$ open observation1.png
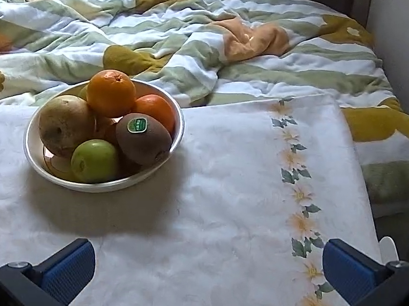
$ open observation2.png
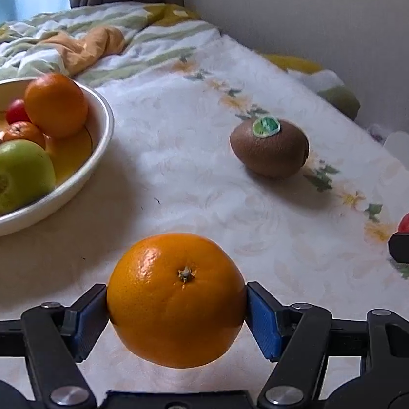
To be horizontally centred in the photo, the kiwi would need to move left.
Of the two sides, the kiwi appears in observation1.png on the left.
